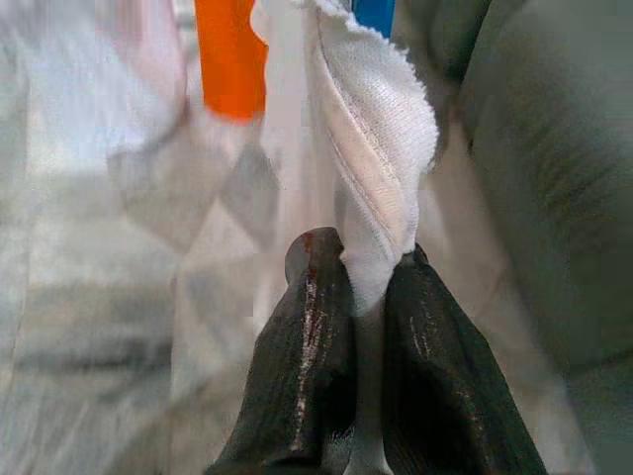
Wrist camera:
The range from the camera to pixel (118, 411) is 26.0in.
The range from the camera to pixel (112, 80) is 30.5in.
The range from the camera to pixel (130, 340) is 28.4in.
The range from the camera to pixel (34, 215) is 32.8in.
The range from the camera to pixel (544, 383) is 30.8in.
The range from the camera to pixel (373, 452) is 2.8in.
